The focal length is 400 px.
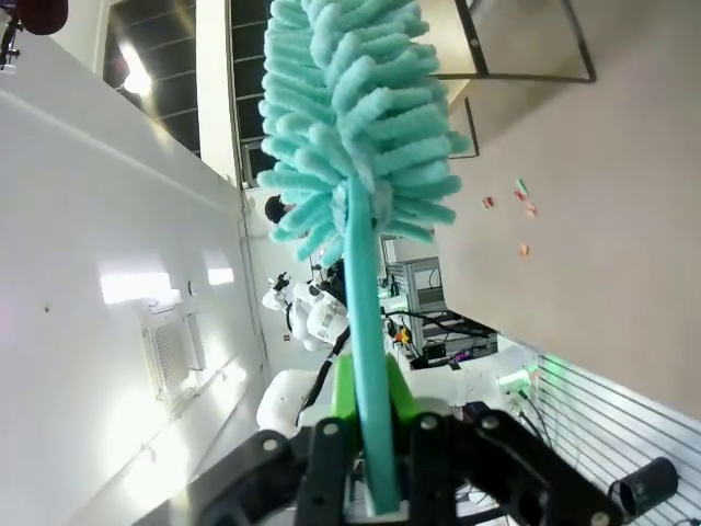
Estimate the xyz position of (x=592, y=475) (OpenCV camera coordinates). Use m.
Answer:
(0.510, 0.434, 0.647)

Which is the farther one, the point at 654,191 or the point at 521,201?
the point at 521,201

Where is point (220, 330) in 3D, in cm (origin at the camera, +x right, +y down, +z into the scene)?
(-150.4, 68.8, 433.6)

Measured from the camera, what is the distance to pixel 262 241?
620.3 cm

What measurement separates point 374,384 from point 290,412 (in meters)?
0.970

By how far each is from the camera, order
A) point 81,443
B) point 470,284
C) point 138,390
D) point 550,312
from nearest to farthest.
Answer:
point 550,312 < point 470,284 < point 81,443 < point 138,390

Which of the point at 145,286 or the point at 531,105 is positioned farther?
the point at 145,286

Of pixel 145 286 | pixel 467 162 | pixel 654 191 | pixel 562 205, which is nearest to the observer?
pixel 654 191

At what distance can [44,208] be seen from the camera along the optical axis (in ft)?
5.399

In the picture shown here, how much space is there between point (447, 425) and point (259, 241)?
629.5 cm

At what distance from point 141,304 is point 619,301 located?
294.7cm

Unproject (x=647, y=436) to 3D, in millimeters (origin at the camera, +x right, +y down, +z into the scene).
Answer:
(497, 278, 485)

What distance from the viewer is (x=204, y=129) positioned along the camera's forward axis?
18.061 feet

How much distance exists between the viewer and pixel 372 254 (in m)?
0.127

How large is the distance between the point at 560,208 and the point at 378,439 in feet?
1.674

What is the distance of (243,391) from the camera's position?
4686 millimetres

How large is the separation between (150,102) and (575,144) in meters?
6.131

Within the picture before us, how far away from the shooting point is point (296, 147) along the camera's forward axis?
140mm

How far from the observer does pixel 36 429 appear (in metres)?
1.310

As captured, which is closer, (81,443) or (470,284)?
(470,284)

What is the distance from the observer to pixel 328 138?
0.126m

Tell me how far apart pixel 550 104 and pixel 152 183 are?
3.348 meters

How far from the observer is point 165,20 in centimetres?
518.5
